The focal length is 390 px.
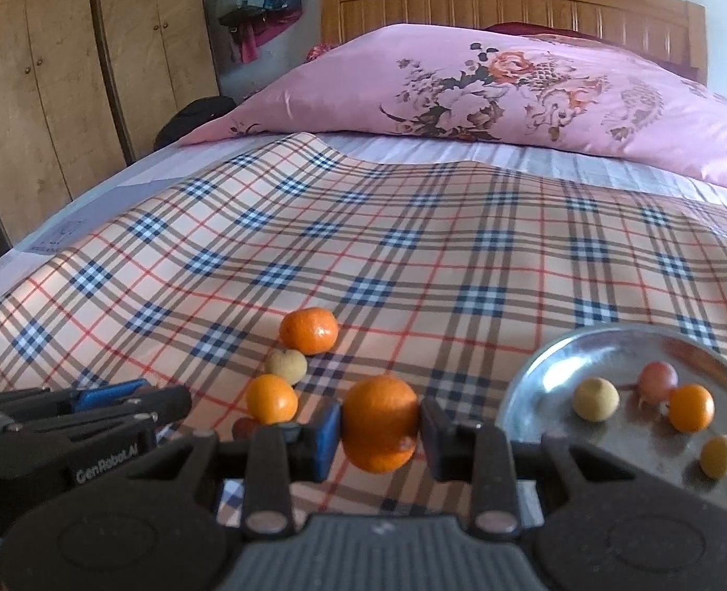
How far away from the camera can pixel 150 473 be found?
6.8 cm

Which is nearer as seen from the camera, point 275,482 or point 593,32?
point 275,482

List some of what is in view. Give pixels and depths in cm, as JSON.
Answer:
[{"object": "orange", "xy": [381, 423], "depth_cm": 13.1}]

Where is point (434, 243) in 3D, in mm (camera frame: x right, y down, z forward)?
(75, -55, 409)

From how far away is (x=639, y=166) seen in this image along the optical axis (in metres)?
0.590

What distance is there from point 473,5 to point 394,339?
75.14 inches

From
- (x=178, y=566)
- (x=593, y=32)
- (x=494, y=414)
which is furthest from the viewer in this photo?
(x=593, y=32)

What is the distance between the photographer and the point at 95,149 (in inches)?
56.98

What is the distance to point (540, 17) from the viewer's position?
1.353m

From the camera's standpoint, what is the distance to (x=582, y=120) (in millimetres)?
612

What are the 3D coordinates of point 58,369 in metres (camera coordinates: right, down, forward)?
(-0.299, 0.066, 0.290)

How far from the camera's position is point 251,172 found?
549mm

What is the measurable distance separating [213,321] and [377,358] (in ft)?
0.531

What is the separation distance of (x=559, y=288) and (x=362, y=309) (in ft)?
0.573

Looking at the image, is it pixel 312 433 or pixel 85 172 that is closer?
pixel 312 433

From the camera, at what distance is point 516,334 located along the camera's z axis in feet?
0.916

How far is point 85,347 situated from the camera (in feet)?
1.033
